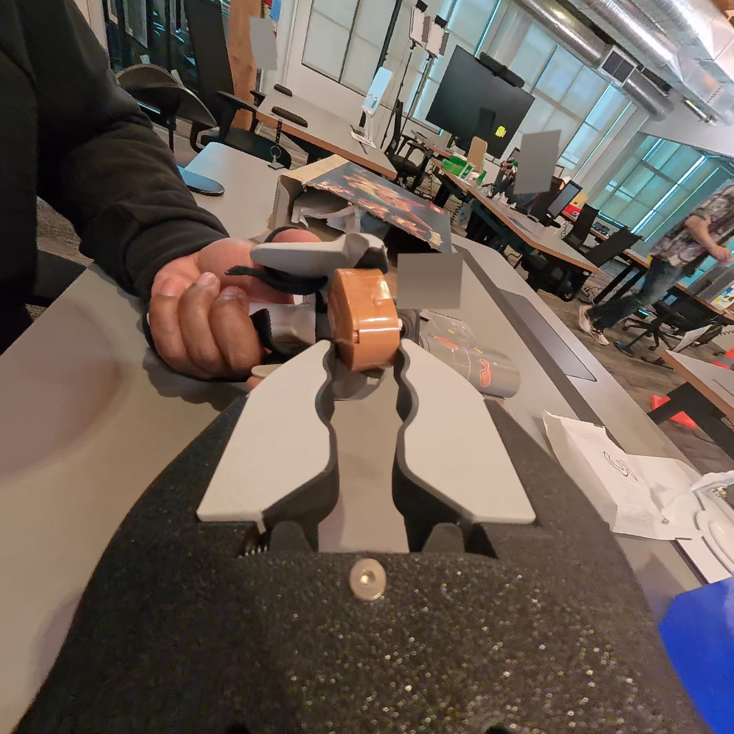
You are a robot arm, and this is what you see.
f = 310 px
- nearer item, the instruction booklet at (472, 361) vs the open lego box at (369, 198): the instruction booklet
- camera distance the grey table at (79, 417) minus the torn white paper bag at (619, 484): -10.4 centimeters
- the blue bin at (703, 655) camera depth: 17.9 centimeters
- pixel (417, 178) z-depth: 418.8 centimeters
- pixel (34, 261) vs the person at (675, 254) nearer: pixel (34, 261)
